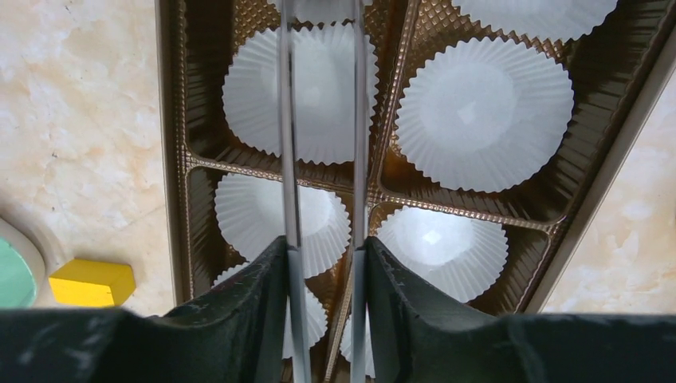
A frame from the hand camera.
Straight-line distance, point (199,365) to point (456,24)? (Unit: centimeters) 17.0 cm
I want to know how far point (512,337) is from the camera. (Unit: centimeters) 3.4 cm
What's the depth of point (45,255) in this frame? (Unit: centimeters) 28.0 cm
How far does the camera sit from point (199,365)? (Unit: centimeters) 5.2 cm
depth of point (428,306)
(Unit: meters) 0.076 m
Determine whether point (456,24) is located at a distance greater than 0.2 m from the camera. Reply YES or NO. NO
